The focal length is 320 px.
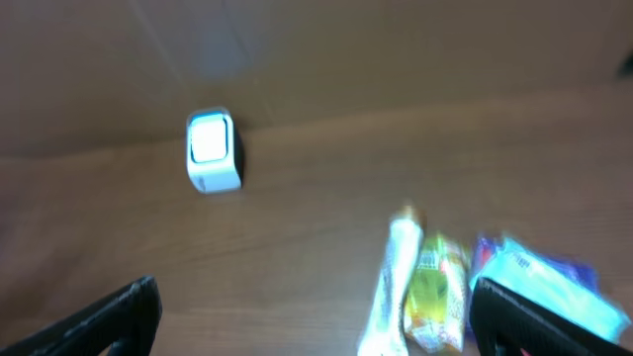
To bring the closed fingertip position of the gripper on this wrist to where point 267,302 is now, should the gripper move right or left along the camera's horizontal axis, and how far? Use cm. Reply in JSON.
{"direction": "left", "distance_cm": 6.8}

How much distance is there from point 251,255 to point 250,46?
0.355 meters

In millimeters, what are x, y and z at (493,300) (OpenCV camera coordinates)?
(47, 32, 83)

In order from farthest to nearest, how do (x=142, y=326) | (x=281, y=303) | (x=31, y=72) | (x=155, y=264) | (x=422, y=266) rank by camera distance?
(x=31, y=72) > (x=155, y=264) > (x=281, y=303) > (x=422, y=266) > (x=142, y=326)

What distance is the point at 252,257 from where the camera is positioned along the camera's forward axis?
0.523m

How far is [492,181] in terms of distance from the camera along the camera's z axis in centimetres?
52.3

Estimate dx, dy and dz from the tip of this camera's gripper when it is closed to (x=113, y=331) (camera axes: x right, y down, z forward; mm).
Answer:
(-46, 1, -21)

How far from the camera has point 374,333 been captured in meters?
0.396

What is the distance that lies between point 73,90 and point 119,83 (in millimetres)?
102

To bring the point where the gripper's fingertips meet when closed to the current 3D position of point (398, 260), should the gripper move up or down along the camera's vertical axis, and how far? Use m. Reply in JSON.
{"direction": "down", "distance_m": 0.077}

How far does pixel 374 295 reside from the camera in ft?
1.487

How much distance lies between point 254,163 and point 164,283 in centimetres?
26.6

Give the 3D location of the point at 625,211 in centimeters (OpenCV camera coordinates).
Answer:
(44.8, 5.0, 45.7)

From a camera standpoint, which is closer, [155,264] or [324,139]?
[155,264]

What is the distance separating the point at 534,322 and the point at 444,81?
2.009ft

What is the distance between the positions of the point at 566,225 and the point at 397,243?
0.827 ft

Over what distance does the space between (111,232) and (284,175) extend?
347 mm

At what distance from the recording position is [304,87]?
0.622m

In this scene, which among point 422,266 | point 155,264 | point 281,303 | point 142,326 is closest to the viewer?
point 142,326

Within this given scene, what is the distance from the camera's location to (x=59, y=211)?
66.6 centimetres

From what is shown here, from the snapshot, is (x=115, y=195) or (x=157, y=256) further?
(x=115, y=195)

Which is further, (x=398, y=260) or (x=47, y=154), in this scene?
(x=47, y=154)

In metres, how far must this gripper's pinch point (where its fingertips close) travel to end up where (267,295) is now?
0.418

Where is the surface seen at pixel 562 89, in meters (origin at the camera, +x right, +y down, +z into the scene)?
(0.477, -0.167, 0.609)

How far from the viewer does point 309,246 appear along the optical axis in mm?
515

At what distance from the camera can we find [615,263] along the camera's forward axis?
42.0 cm

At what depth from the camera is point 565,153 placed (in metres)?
0.529
